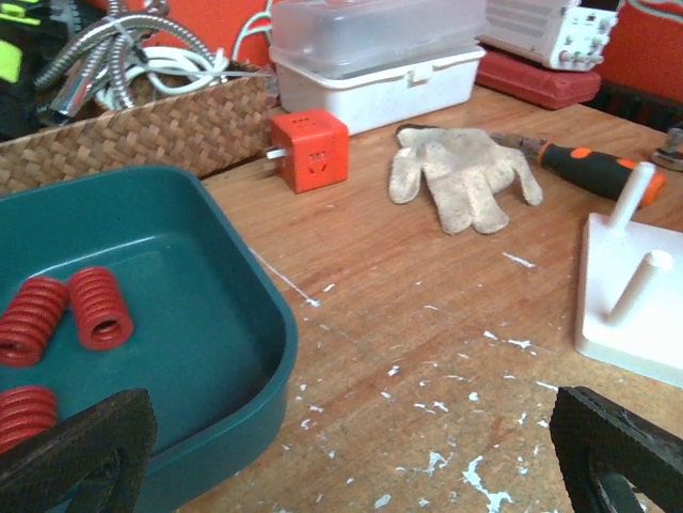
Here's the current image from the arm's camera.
**Measure how much further back the surface at (318, 193) is relative to the surface at (457, 244).
A. 0.5 inches B. 0.8 inches C. 2.3 inches D. 1.4 inches**
C

**Does the gap between the lens and the surface at (283, 141) exceed 30 inches?
A. No B. Yes**
A

**farther from camera: the surface at (493, 441) than the surface at (194, 205)?
A. Yes B. No**
B

**Where along the depth axis is the surface at (513, 344), counting from the camera?
A. 5.1 inches B. 23.1 inches C. 10.8 inches**
C

